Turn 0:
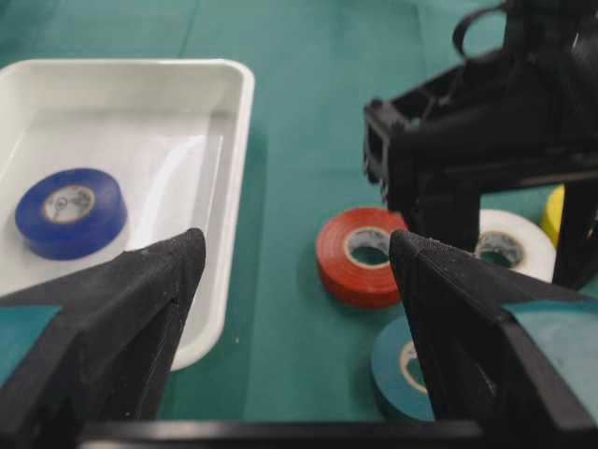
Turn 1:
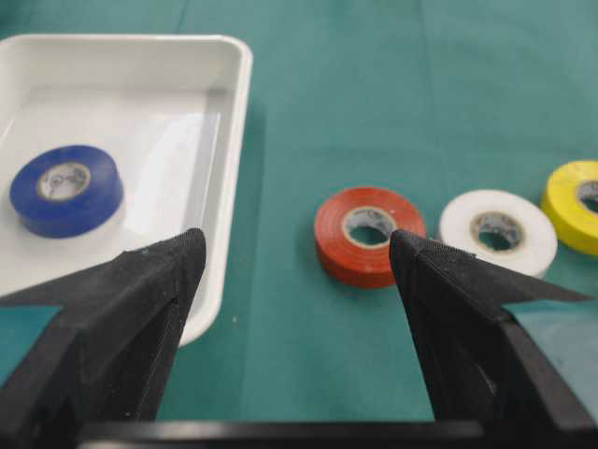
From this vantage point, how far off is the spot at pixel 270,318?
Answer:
I'd say 382 mm.
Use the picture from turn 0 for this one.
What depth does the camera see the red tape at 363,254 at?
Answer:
I'd estimate 421 mm.
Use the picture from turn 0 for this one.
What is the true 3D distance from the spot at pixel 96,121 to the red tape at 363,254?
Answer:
Approximately 271 mm.
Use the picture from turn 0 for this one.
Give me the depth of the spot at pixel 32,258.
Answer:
It's about 424 mm away.
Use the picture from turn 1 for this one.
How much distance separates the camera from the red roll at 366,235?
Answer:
It's roughly 421 mm from the lens.
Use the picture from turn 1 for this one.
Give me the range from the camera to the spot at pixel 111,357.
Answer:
It's 102 mm away.
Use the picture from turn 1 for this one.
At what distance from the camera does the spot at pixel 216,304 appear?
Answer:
I'd estimate 342 mm.
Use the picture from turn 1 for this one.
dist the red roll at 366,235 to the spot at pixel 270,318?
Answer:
Around 94 mm, point to point.
